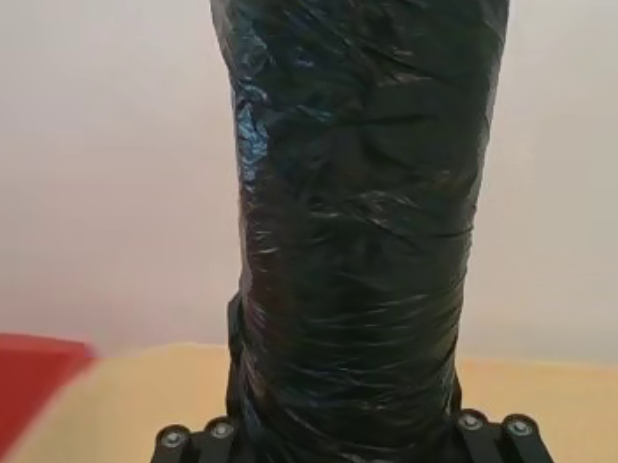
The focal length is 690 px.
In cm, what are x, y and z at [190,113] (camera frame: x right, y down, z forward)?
(-6.4, -6.4, 37.4)

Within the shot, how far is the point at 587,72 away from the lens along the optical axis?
12.91 inches

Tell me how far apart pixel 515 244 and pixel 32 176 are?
0.278 m

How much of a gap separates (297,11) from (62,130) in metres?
0.337

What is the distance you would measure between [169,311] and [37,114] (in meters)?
0.138

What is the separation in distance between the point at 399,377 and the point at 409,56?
2.27 inches

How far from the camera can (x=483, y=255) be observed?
1.232ft

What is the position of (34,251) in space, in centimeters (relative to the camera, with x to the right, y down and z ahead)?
(-16.8, 1.2, 42.3)

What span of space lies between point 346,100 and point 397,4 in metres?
0.014

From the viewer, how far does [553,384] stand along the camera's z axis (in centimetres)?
34.4

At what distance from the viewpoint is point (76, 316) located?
0.433m

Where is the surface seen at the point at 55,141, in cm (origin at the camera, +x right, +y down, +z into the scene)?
(-14.5, -5.2, 39.4)

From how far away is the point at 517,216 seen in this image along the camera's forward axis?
1.194ft

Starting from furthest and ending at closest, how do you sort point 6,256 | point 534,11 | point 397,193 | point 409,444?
point 6,256, point 534,11, point 409,444, point 397,193

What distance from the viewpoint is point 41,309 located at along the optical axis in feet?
1.432

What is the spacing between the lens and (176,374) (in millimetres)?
355

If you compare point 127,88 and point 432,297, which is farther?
point 127,88

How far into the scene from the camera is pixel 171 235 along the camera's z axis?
15.90 inches

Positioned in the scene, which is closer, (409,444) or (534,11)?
(409,444)

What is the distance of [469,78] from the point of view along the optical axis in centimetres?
9.3

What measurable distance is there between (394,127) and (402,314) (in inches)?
1.32

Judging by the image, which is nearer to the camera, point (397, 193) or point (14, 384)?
point (397, 193)

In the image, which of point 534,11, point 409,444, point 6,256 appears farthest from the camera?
point 6,256
